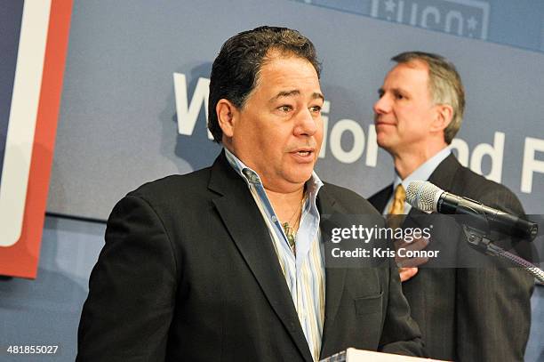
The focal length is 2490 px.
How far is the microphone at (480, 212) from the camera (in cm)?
328.3
